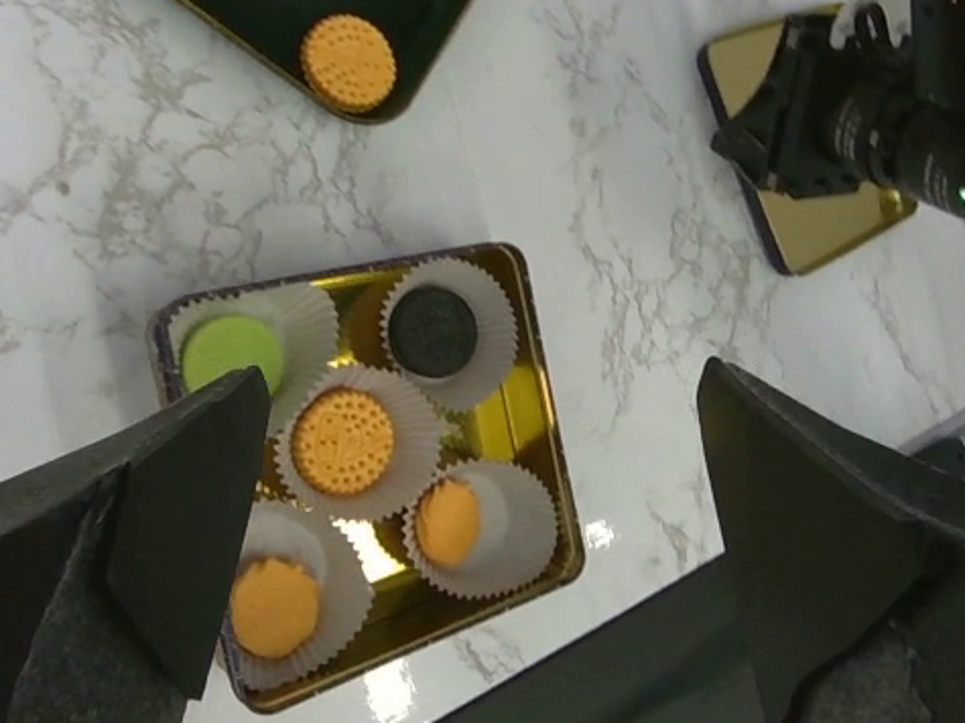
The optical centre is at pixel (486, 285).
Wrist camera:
Q: Where is the orange cookie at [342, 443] located with respect to the camera? Answer as x, y, z in mm, with axes x right, y down, z forward.
A: (-68, 74, 374)
Q: x, y, z in mm of the round dotted biscuit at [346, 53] relative to the camera (x right, y down, z forward)?
A: (-70, -116, 398)
